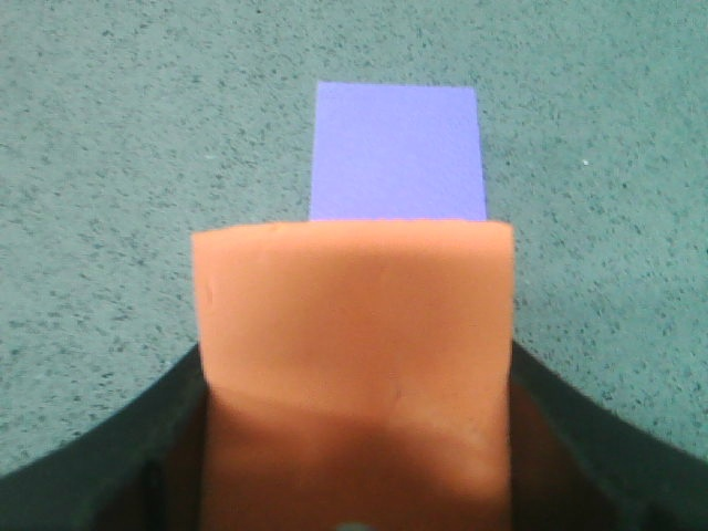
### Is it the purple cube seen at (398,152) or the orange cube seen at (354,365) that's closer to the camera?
the orange cube

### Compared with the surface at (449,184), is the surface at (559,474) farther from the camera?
no

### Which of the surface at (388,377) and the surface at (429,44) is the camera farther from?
the surface at (429,44)

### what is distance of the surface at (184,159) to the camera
26.0 centimeters

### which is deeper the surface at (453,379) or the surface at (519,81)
the surface at (519,81)

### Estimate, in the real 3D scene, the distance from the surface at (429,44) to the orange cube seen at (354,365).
24.4 centimeters

